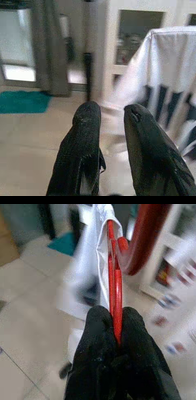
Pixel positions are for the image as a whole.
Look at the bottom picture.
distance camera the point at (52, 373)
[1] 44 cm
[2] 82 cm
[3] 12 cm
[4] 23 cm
[2]
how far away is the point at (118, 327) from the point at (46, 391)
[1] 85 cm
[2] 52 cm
[1]
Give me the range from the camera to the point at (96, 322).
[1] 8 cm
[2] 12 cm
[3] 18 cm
[1]
